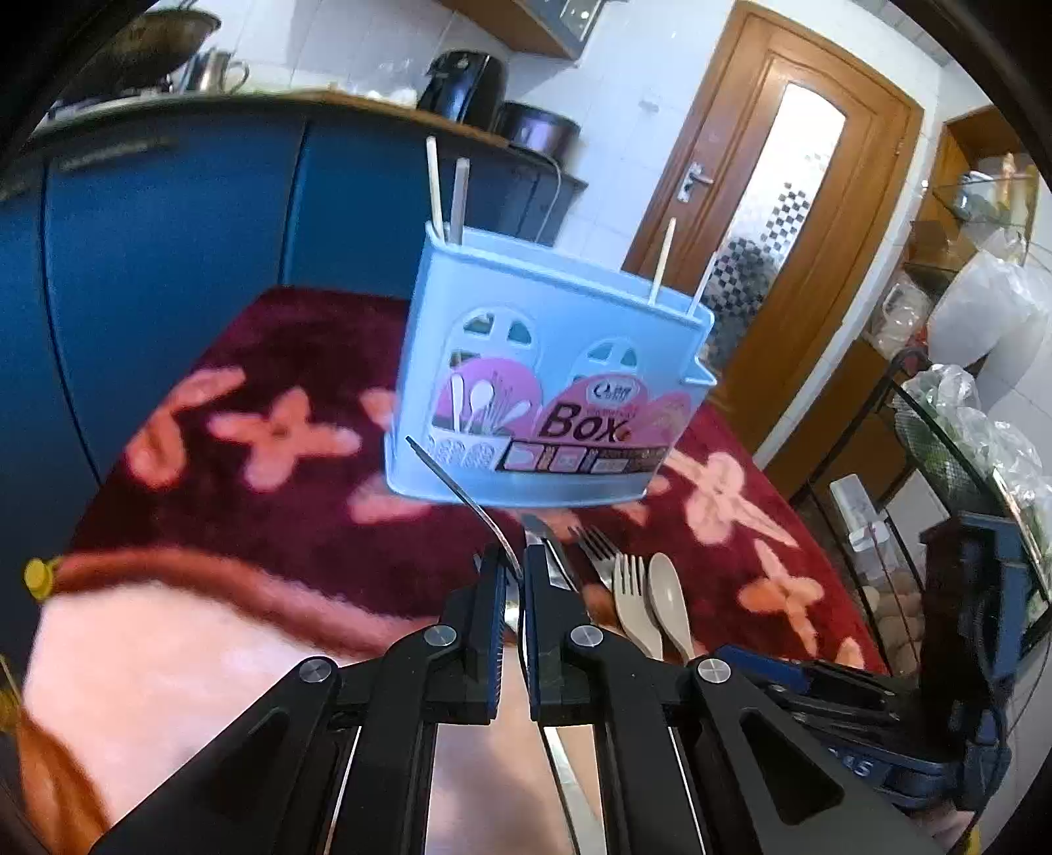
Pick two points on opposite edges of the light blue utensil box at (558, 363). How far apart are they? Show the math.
Physical span: about 15.2 cm
Endpoints: (531, 506), (579, 259)
Span in pixels = sqrt((579 - 531)^2 + (506 - 259)^2) = 252 px
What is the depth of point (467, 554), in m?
0.201
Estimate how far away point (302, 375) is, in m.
0.276
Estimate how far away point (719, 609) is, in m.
0.218
